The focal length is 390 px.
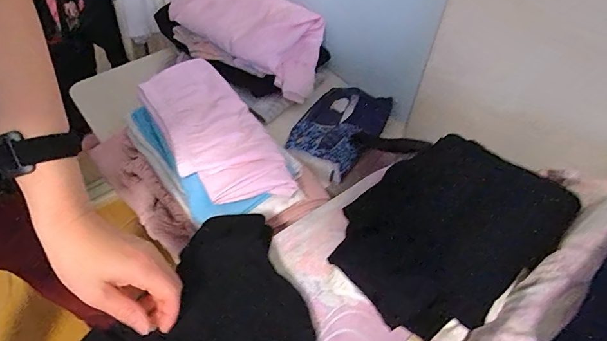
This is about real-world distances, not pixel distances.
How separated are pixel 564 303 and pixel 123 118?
87.3 cm

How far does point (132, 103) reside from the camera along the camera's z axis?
0.889m

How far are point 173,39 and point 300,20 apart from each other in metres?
0.267

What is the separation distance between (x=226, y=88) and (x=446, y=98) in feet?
1.134

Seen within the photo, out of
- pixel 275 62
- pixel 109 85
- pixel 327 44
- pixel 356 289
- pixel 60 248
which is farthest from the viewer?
pixel 109 85

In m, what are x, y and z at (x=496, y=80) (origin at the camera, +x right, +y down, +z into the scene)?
(0.255, -0.118, 0.531)

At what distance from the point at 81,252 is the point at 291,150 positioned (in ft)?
1.201

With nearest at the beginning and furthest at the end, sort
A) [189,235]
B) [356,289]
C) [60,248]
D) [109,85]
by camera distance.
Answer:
[60,248], [356,289], [189,235], [109,85]

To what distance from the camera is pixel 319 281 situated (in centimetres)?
41.3

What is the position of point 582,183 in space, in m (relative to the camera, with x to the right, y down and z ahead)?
(0.284, 0.013, 0.412)

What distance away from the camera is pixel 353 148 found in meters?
0.631

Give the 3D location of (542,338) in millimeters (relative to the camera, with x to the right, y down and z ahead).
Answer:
(186, 131, 310)

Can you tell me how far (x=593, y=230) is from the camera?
1.151ft

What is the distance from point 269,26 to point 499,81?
390 mm

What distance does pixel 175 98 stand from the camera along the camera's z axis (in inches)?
22.93

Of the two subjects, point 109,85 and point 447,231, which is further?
point 109,85

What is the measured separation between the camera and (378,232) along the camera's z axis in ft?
1.399

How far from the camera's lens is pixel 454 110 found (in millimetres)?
614

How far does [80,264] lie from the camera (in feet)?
1.035

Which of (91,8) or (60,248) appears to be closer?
(60,248)

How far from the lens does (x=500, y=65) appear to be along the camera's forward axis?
1.675 ft

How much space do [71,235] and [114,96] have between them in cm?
64.9
